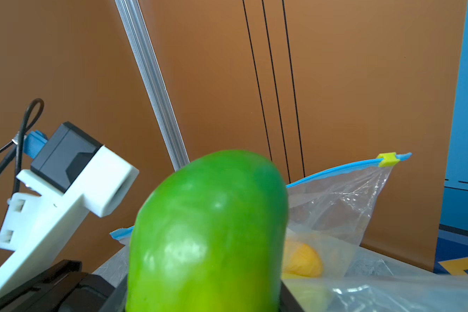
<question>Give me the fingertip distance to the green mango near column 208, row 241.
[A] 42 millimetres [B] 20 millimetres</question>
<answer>[A]</answer>
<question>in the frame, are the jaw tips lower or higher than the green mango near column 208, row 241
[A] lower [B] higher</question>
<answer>[A]</answer>
